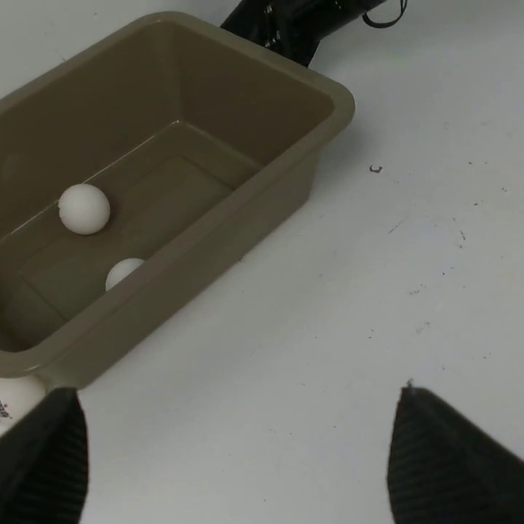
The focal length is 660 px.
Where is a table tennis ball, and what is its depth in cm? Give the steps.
Location: (84, 206)
Edges: (58, 209), (109, 209)
Apparent size = 109 - 58 = 51 px
Physical size ≈ 4.0 cm
Distance = focal length × physical size / apparent size = 660 × 4.0 / 51 = 51.8 cm
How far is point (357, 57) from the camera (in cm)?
68.4
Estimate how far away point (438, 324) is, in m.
0.454
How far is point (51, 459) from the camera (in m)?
0.096
